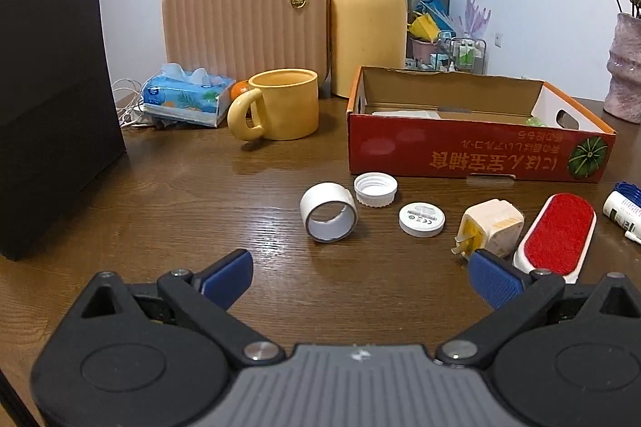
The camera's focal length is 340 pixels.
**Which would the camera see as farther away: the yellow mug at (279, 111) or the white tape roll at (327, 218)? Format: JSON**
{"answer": "yellow mug"}

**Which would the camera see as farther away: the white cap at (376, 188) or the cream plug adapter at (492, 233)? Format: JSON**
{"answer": "white cap"}

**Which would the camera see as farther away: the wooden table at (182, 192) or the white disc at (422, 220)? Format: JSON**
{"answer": "wooden table"}

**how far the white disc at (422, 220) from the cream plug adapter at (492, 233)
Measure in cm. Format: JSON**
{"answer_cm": 7}

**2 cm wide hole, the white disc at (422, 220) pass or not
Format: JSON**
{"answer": false}

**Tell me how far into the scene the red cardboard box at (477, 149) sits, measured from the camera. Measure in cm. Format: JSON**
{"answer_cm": 34}

